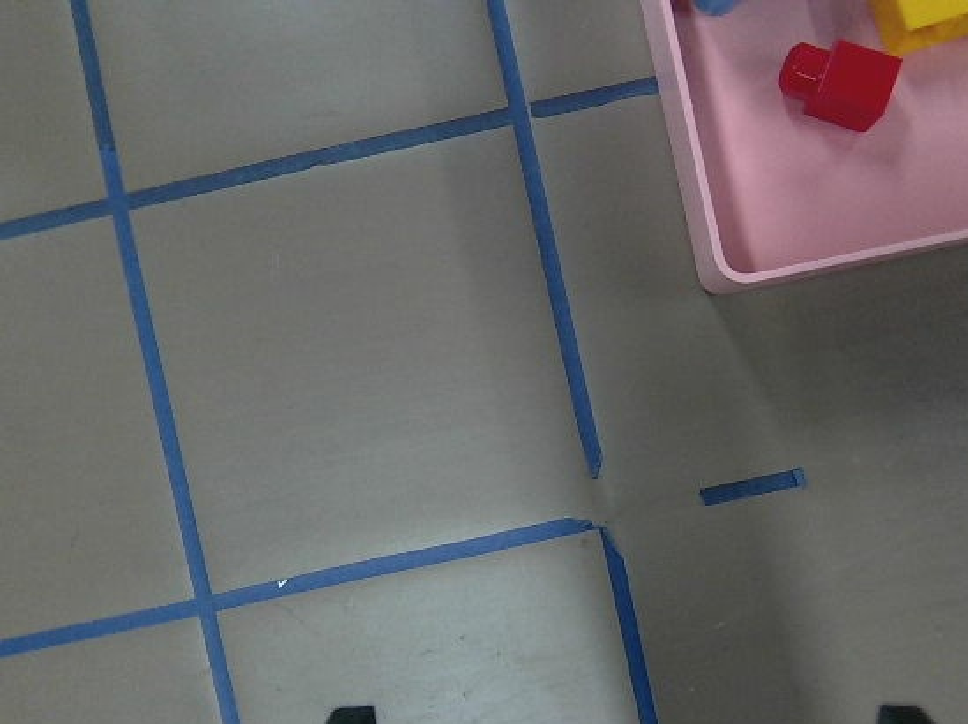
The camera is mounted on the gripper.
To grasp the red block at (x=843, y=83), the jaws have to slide right.
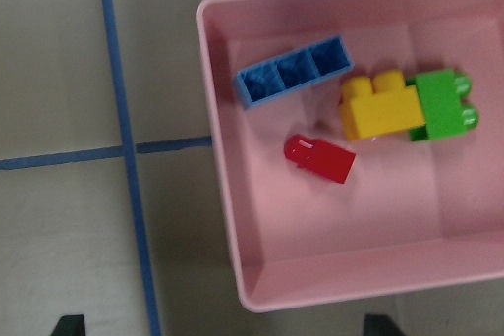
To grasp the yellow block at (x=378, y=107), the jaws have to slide right.
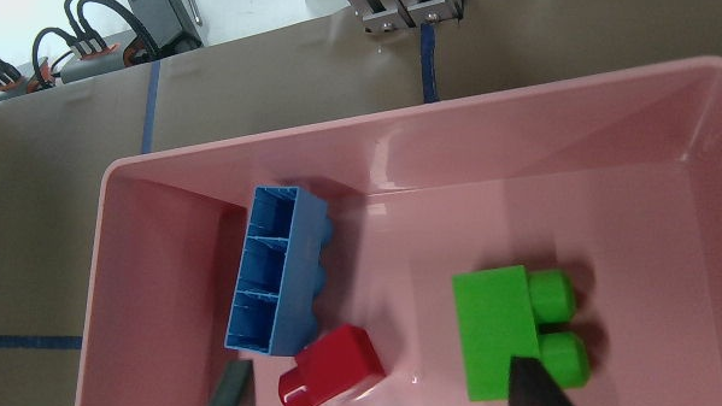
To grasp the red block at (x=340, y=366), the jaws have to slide left.
